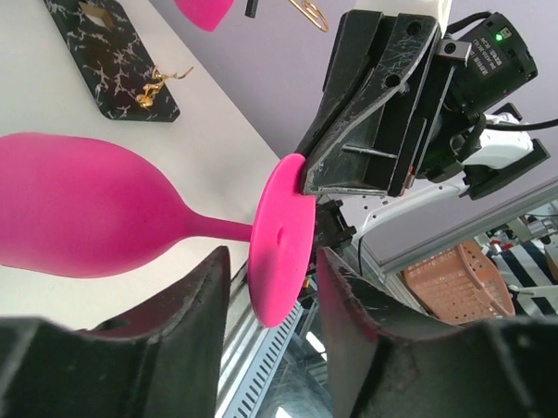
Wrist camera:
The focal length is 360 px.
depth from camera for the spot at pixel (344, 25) About 21.0 centimetres.
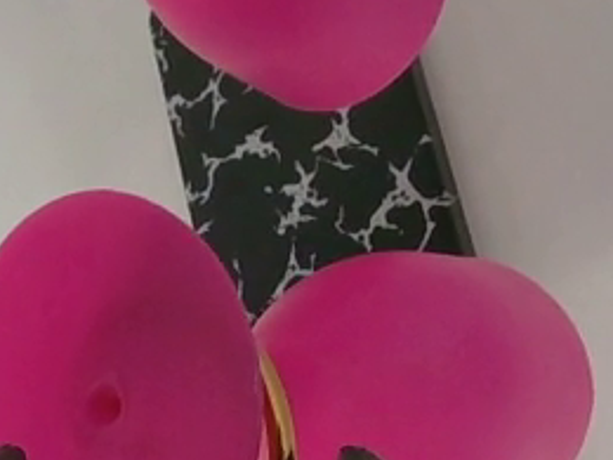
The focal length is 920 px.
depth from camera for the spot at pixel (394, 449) About 21.7 centimetres.
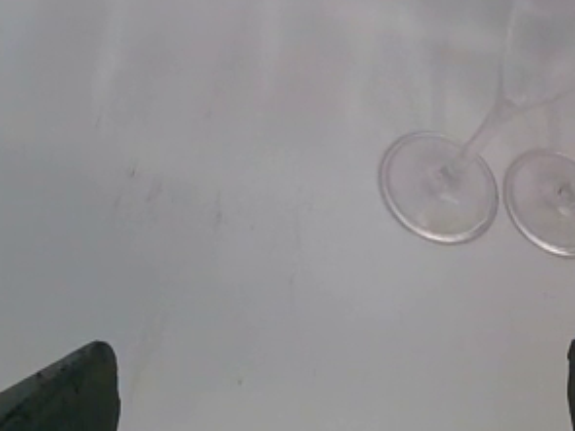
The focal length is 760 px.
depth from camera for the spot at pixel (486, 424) About 36.4 centimetres.
